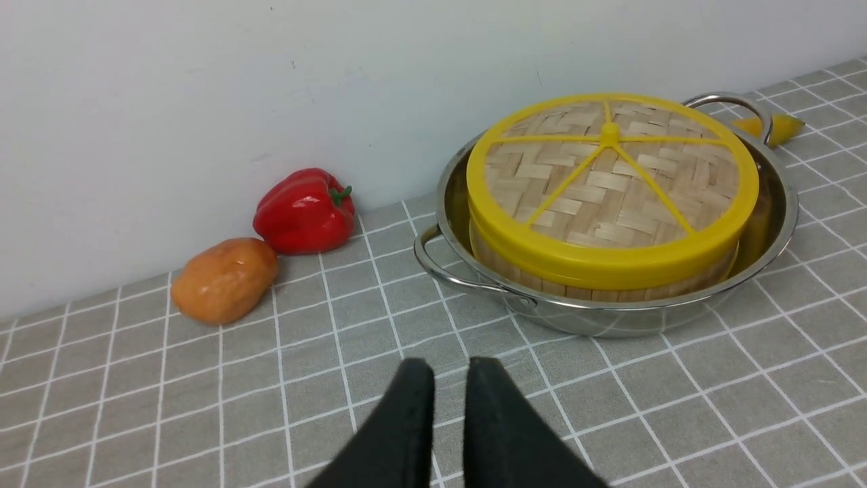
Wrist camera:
In the camera image, is the lid up or down from the pot at pixel (600, 319)?
A) down
B) up
-> B) up
Determine whether the lid must move left or right to become horizontally centred in the image.
A) left
B) right
-> A) left
Is the width of the lid smaller than 9.1 centimeters?
A) No
B) Yes
-> A) No
